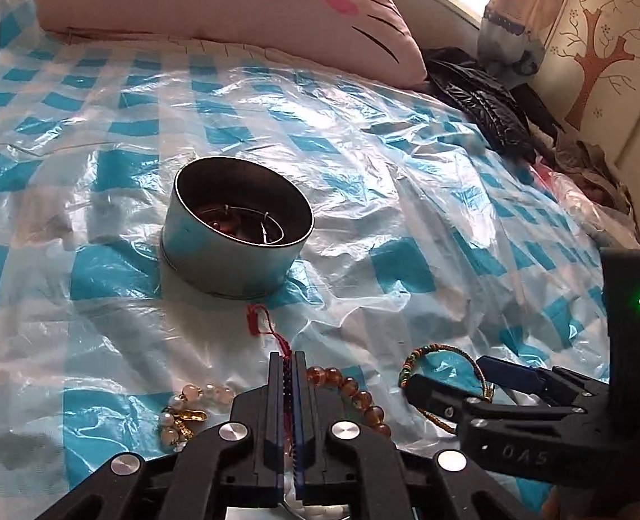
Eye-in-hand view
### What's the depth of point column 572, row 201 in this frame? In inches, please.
Point column 572, row 201 appears at a camera distance of 29 inches.

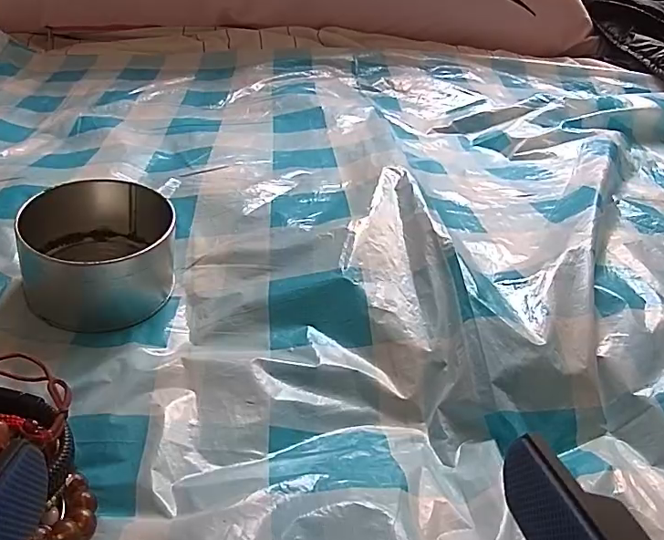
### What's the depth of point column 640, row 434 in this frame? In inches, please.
Point column 640, row 434 appears at a camera distance of 10 inches.

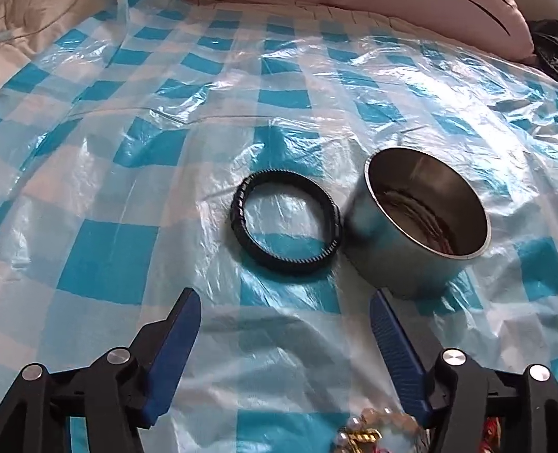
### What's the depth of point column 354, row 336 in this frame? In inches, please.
Point column 354, row 336 appears at a camera distance of 6 inches.

